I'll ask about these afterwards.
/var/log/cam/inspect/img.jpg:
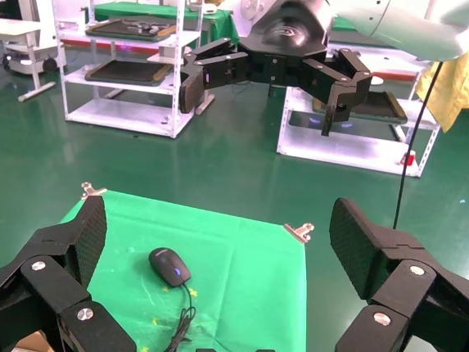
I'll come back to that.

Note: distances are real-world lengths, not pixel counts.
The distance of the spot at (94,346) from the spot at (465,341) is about 3.8 in.
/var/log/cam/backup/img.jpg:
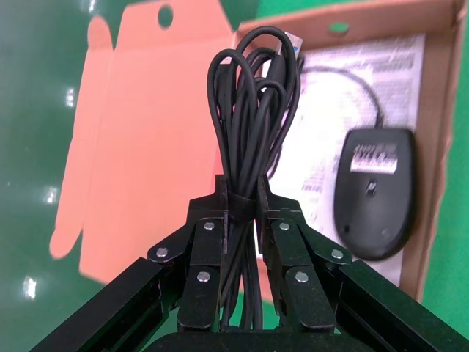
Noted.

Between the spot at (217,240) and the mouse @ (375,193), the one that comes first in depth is the spot at (217,240).
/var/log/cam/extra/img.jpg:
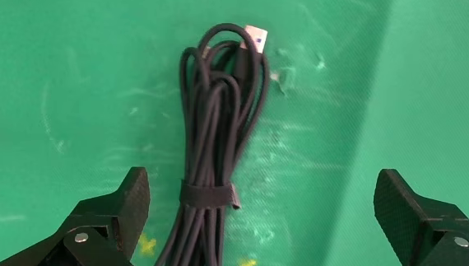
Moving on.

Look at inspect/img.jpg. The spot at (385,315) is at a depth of 3.5 in.
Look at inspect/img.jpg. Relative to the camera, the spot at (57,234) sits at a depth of 4.7 in.
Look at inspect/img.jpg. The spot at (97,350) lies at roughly 2.9 in from the camera.
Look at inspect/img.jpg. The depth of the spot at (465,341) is 4.0 in.
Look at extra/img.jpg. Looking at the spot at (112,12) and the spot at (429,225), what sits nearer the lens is the spot at (429,225).
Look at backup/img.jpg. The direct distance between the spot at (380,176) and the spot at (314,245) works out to 6.2 in.
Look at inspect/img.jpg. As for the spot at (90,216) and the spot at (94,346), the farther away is the spot at (90,216).
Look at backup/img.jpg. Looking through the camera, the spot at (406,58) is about 9.9 in away.
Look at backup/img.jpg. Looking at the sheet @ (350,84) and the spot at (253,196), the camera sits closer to the spot at (253,196).
